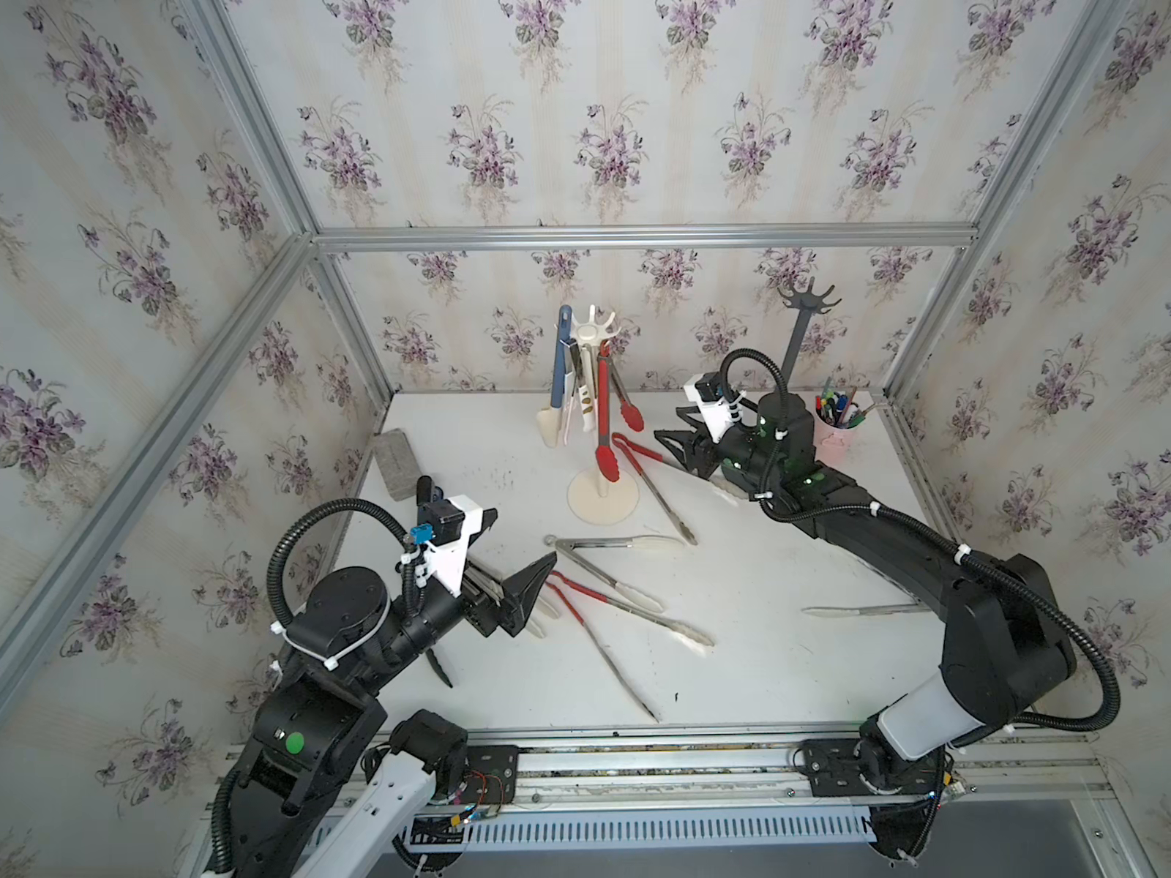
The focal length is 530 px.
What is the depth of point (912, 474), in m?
1.119
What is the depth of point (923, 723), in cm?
58.5
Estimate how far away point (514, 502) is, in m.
1.044
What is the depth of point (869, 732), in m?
0.678
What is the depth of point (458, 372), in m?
1.228
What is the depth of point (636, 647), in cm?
86.8
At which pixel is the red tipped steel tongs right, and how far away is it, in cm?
(607, 374), 76.4 cm
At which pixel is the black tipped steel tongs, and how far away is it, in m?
(432, 657), 0.826 m
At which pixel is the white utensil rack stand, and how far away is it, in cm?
(613, 502), 104.3 cm
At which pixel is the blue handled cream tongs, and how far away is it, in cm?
(548, 420), 86.7 cm
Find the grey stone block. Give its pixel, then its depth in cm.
(400, 470), 105.1 cm
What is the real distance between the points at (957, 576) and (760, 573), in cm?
48.3
